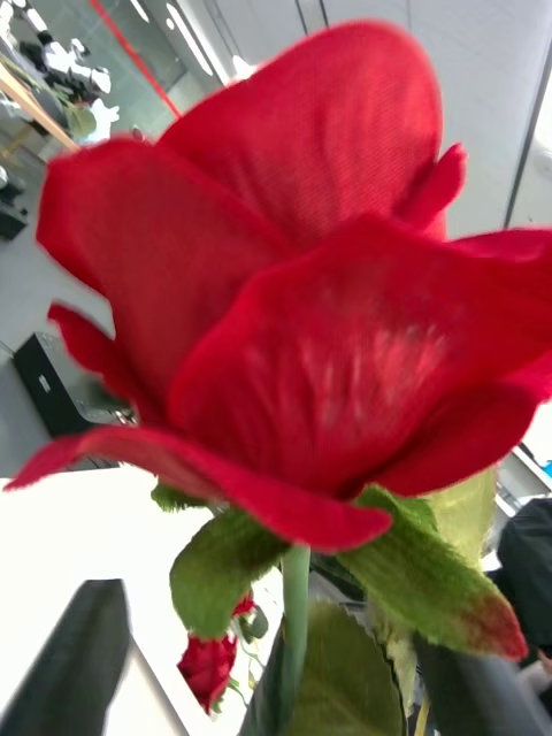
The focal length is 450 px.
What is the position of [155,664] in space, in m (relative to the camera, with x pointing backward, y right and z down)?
(-0.539, -0.142, 0.358)

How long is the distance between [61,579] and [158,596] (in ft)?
0.506

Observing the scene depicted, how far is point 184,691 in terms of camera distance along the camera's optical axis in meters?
0.525

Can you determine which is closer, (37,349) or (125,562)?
(125,562)

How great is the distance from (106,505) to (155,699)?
293 millimetres

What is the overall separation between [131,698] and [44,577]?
0.172m

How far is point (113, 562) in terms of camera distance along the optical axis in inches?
25.42

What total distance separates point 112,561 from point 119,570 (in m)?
0.017

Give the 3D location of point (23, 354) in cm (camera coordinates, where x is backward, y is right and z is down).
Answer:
(-218.2, -121.5, -6.6)

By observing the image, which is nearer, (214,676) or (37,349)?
(214,676)

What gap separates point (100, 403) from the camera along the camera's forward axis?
2.209 metres

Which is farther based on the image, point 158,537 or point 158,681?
point 158,537

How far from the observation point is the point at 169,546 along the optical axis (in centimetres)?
78.3

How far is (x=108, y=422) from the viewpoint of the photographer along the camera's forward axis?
2136 mm

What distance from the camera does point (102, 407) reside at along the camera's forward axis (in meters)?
2.200

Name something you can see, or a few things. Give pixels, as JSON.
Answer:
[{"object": "red flower", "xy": [300, 266]}]

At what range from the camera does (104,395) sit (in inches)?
90.65

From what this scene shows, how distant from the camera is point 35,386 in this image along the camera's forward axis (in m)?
2.112
